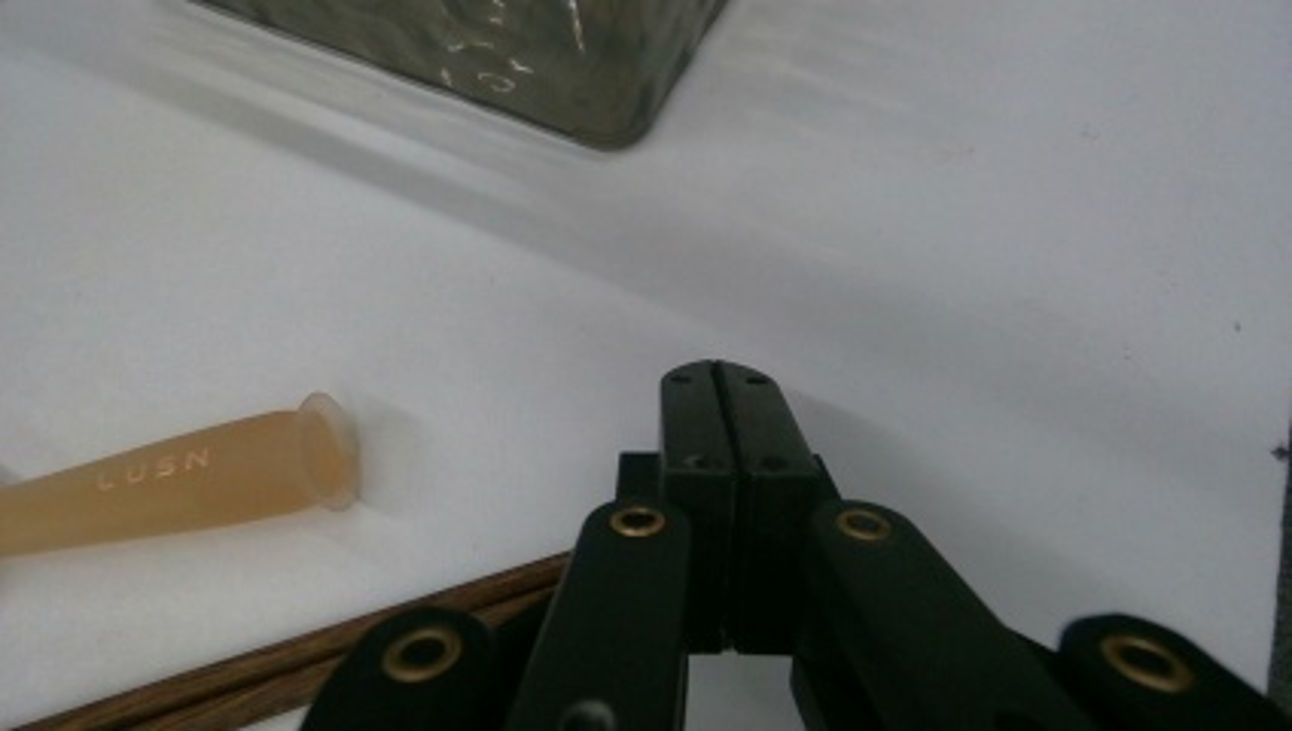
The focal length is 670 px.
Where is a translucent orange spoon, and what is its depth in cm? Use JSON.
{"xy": [175, 482], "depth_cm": 10.7}
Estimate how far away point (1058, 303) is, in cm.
13.3
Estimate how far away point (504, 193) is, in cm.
14.9
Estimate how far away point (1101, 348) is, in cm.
12.9
